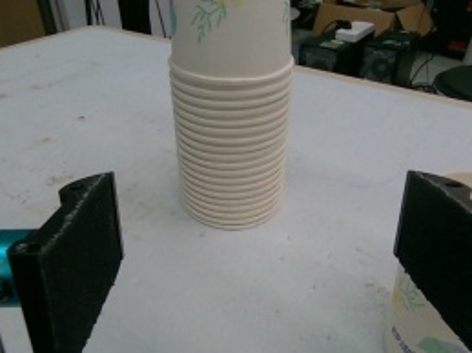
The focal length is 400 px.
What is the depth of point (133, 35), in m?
0.648
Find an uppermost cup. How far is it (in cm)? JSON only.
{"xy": [232, 31], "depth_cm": 18.8}
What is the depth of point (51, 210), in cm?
28.2
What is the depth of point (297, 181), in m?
0.306
